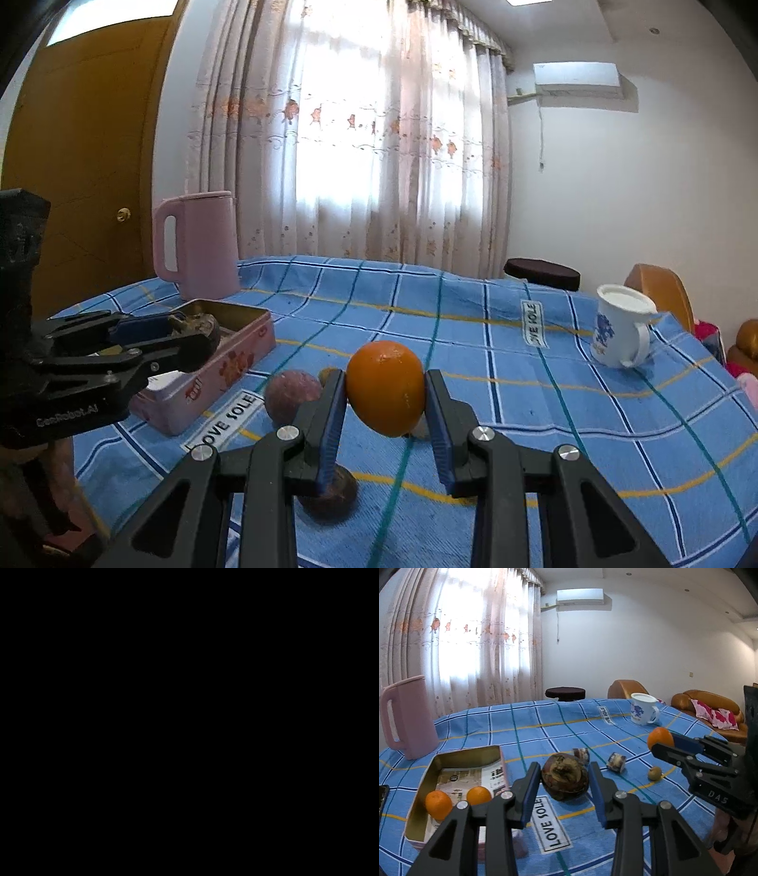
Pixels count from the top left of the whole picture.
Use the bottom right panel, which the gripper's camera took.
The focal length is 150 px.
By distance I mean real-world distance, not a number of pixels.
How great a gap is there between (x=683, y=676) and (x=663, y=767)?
2.864 m

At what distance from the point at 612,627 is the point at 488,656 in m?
2.018

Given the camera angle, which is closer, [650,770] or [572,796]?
[572,796]

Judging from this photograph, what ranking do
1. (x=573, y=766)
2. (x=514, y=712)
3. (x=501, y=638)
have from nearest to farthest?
(x=573, y=766), (x=514, y=712), (x=501, y=638)

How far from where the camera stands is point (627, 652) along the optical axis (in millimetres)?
2254

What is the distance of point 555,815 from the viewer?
17.7 centimetres

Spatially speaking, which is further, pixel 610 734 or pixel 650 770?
pixel 610 734

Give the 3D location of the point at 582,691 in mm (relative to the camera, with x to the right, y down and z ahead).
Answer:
(209, -445, 2187)

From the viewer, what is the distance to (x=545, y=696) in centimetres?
262.0

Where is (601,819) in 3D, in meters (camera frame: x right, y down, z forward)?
(0.018, 0.052, 0.068)

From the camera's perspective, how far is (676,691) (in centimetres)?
226.6

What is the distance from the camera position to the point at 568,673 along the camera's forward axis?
8.417ft

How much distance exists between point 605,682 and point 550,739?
2332 millimetres

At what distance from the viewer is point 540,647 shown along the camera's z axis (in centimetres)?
231.2

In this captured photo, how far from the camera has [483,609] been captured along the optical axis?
992 mm

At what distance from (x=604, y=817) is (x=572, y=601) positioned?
2862 millimetres

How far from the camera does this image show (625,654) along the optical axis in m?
2.275

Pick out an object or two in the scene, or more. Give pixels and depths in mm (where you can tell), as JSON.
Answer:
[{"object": "white mug", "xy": [642, 709], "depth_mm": 479}, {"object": "pink jug", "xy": [408, 716]}, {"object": "dark brown wrinkled fruit", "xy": [565, 777], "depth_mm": 106}, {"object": "small brown fruit", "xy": [654, 773], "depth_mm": 232}, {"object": "pink tin box", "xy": [428, 777]}]
